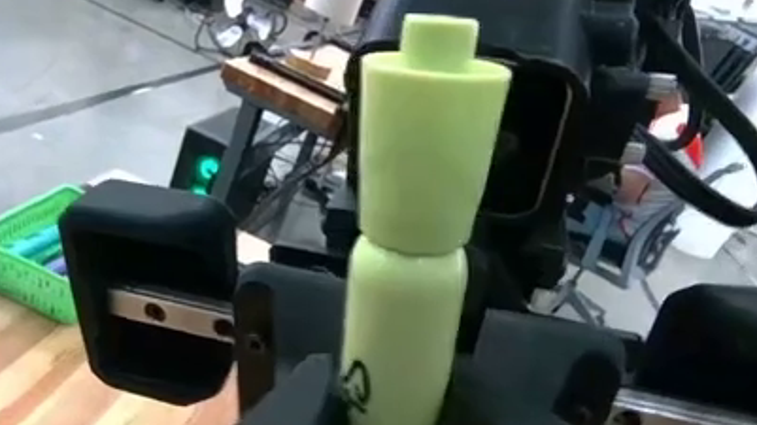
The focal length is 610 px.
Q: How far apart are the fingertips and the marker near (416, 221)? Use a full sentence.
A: Right now, the marker near (416, 221) is 4.1 cm from the gripper tips.
